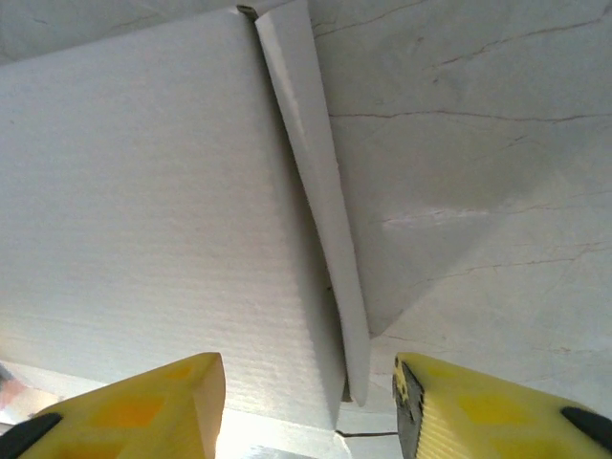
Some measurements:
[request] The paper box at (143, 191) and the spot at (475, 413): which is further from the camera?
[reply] The paper box at (143, 191).
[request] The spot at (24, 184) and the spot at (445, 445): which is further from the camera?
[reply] The spot at (24, 184).
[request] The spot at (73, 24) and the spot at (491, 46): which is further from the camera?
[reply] The spot at (73, 24).
